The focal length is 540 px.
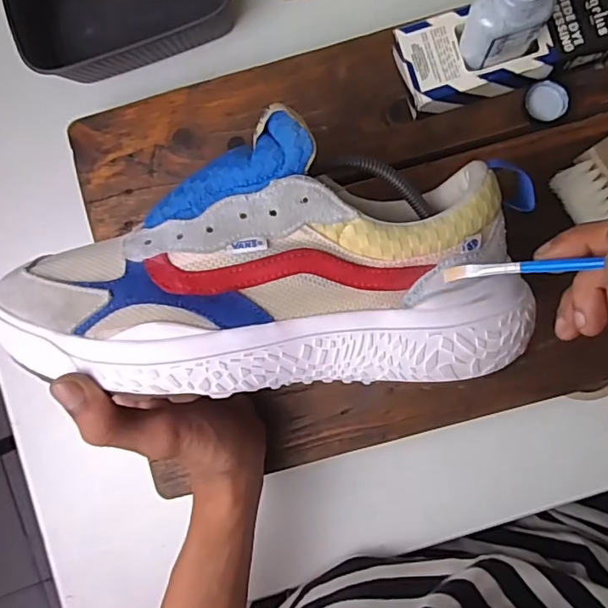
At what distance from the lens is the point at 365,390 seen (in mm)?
381

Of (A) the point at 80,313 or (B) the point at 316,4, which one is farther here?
(B) the point at 316,4

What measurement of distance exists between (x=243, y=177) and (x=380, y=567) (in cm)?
29.0

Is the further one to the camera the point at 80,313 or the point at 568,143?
the point at 568,143

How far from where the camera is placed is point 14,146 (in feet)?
1.725

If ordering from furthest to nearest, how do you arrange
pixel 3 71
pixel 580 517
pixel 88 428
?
1. pixel 3 71
2. pixel 580 517
3. pixel 88 428

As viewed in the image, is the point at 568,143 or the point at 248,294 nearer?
the point at 248,294

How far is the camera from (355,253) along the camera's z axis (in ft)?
0.898

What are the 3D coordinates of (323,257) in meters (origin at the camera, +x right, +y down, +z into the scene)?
(0.010, -0.024, 0.275)

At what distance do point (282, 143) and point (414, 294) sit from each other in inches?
4.02

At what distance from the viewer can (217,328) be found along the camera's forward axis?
0.267 meters

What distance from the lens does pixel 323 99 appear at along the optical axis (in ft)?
1.232

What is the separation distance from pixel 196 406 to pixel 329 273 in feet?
0.340

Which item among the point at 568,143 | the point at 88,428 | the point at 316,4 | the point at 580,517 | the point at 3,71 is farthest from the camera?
the point at 3,71

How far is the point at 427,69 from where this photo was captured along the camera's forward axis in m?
0.333

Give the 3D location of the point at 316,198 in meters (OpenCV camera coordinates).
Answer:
(0.006, -0.054, 0.267)

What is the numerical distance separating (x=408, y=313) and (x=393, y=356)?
0.92 inches

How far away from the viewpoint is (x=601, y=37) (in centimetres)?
31.8

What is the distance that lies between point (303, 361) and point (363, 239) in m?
0.069

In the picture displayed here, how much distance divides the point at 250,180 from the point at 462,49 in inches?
6.80

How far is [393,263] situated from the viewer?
0.901 feet

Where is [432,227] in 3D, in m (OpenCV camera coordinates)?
(0.067, -0.040, 0.270)

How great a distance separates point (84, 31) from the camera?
0.447 metres
